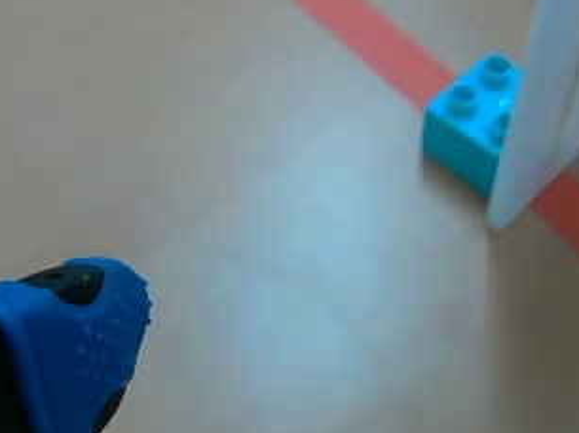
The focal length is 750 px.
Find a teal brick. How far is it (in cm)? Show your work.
Position in the image: (477, 116)
Edges: (452, 174), (482, 58)
Size in pixels = √((482 − 452)² + (174 − 58)²) = 120 px
Physical size ≈ 3.3 cm
Distance = focal length × physical size ÷ size in pixels = 750 × 3.3 ÷ 120 = 20.6 cm
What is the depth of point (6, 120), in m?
0.219
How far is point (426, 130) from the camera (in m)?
0.215
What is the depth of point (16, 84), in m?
0.225
